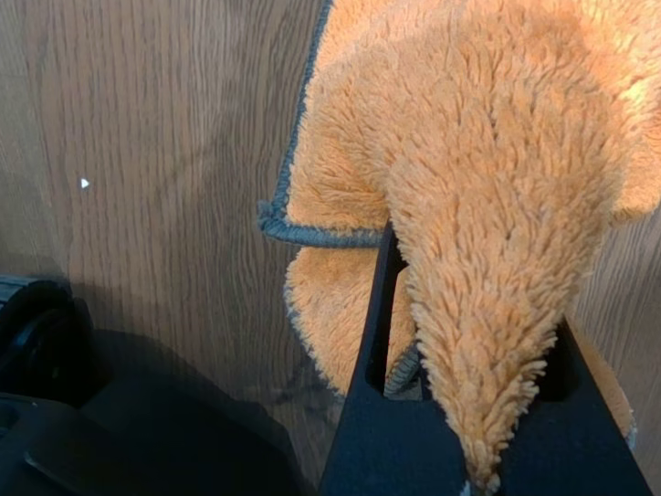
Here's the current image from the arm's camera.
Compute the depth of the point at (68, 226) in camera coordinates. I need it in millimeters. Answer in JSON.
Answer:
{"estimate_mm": 526}
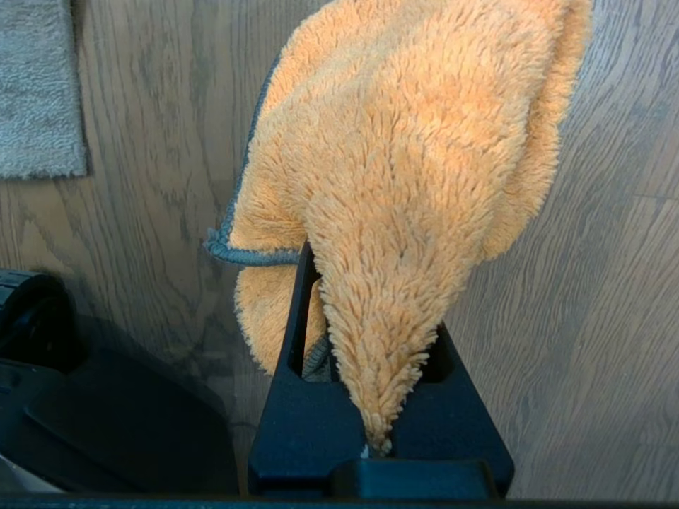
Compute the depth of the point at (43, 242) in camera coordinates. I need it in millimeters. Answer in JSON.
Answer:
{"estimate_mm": 491}
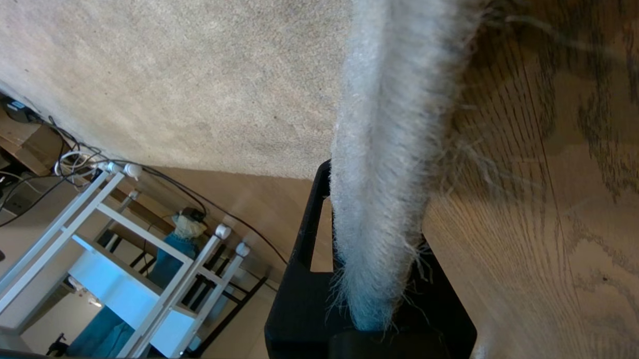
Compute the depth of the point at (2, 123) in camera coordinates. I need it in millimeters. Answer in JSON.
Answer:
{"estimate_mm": 1061}
